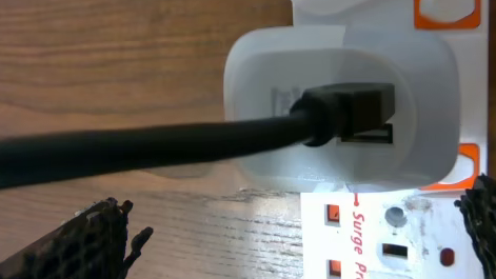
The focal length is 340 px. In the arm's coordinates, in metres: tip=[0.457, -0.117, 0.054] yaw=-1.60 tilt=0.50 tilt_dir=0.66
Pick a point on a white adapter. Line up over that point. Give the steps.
White adapter: pixel (284, 59)
Going straight down, the gripper lands at: (331, 163)
Error right in the image ≈ -0.001 m
Error up in the image ≈ 0.045 m
Image right, in the arm's axes = (cos(yaw), sin(yaw)) = (cos(-1.60), sin(-1.60)) = (-0.029, -1.000)
Image up, in the arm's axes = (-sin(yaw), cos(yaw)) = (1.000, -0.029)
Move = error right · image right + error up · image up = -0.001 · (-0.029, -1.000) + 0.045 · (1.000, -0.029) = (0.045, 0.000) m
Target = tip + move = (0.457, -0.117) + (0.045, 0.000) = (0.502, -0.117) m
Distance to move = √(0.045² + 0.000²) = 0.045 m
Lined up before the move (within 0.02 m)? 0.045 ≥ 0.02, so no
